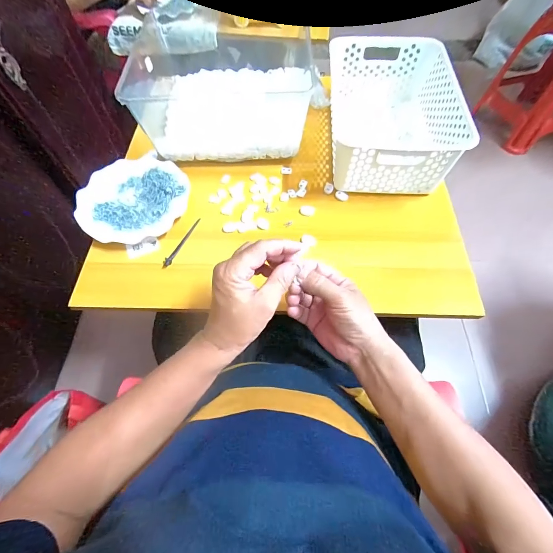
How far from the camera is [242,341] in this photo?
0.314 metres

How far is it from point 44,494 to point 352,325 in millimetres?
316

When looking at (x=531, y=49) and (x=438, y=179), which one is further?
(x=531, y=49)

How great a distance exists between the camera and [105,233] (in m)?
0.494

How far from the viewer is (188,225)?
1.686 ft

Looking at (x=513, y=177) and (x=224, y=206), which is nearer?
(x=224, y=206)

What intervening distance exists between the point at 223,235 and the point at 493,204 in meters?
1.567

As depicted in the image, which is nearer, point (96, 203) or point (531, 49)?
point (96, 203)

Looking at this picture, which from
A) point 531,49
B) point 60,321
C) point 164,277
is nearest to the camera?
point 164,277

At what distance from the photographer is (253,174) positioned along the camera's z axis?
0.569 meters

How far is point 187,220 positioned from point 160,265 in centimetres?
9.0

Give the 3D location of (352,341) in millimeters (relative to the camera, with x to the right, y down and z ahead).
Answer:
(82, 71, 333)

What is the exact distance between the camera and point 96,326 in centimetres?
99.2

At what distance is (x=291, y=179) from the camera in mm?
567

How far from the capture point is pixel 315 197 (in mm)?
541

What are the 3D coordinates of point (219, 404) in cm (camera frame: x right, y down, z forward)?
(-6.0, 13.3, 32.1)

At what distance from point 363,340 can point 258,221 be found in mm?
276

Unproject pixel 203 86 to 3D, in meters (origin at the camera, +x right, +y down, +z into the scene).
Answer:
(-0.154, -0.403, 0.654)

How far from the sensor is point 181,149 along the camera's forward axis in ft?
1.847

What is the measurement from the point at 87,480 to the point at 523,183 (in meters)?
1.757

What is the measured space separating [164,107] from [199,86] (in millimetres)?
94

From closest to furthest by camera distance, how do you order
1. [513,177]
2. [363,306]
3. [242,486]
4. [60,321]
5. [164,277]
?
[242,486], [363,306], [164,277], [60,321], [513,177]

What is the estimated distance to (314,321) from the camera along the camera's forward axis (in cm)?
38.1
